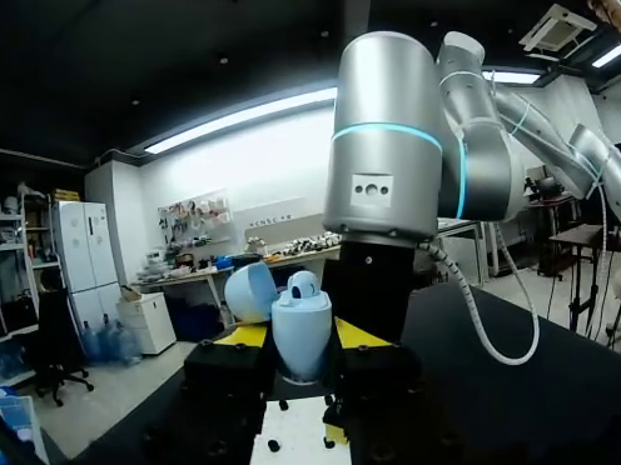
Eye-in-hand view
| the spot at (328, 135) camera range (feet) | 10 |
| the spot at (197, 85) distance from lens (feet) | 10 |
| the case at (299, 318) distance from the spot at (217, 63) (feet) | 12 |
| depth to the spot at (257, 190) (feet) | 11 |
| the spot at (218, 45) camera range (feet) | 8 |
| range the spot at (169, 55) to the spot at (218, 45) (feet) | 2 |
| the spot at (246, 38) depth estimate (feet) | 8 |
